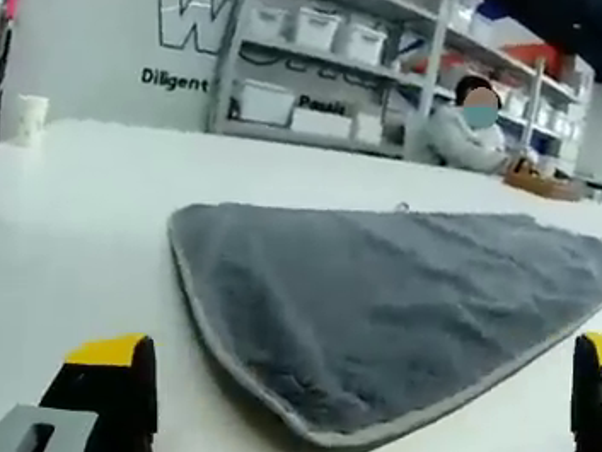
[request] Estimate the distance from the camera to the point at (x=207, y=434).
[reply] 5.4 in.
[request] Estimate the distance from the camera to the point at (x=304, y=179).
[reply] 26.7 in.
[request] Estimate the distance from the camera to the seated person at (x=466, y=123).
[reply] 70.8 in.
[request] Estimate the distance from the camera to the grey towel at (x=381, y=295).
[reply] 10.8 in.
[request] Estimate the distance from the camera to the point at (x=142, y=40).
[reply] 88.0 in.
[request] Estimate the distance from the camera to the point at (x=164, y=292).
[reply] 9.2 in.
